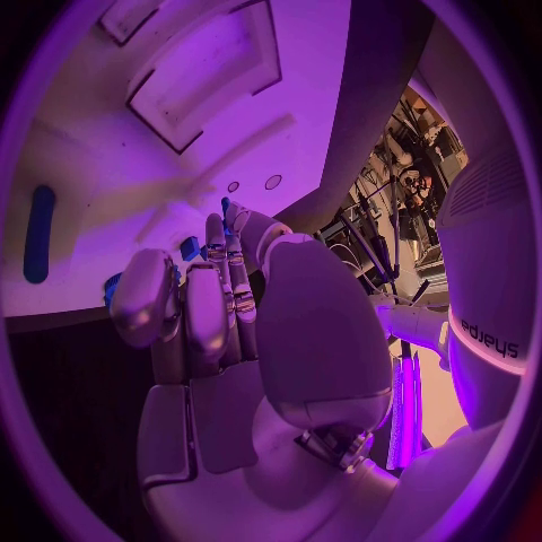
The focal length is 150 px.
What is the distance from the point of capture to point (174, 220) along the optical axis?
13.5cm

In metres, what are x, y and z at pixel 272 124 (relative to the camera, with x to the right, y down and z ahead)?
(0.005, -0.095, 0.103)

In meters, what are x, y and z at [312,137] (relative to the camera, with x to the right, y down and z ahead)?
(0.049, -0.116, 0.137)

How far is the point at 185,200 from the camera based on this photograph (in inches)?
4.90

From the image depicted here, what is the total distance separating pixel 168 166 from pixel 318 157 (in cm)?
18.1

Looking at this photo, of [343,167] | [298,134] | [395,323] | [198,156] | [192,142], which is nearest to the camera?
[192,142]

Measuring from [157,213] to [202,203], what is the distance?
0.045 m

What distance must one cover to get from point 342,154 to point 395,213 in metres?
0.522

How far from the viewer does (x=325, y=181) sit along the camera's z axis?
0.259m

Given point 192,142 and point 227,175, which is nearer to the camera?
point 192,142

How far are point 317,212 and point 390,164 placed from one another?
1.737 feet

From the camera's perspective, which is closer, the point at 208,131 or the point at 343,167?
the point at 208,131

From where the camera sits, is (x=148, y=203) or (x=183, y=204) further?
(x=183, y=204)

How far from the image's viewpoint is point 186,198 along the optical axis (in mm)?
123

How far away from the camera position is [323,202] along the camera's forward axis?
36.3 centimetres

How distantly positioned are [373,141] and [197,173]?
0.286m

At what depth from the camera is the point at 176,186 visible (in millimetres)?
107

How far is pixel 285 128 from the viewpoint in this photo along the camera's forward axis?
0.110m

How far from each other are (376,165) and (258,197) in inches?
117.21

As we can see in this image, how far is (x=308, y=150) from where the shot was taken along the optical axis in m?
0.156

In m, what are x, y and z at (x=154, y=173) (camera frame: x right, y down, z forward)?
(-0.083, -0.057, 0.084)

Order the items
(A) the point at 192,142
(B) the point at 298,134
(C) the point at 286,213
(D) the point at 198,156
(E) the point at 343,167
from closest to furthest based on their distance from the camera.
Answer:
(A) the point at 192,142 → (D) the point at 198,156 → (B) the point at 298,134 → (E) the point at 343,167 → (C) the point at 286,213

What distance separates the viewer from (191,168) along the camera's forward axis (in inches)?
4.01
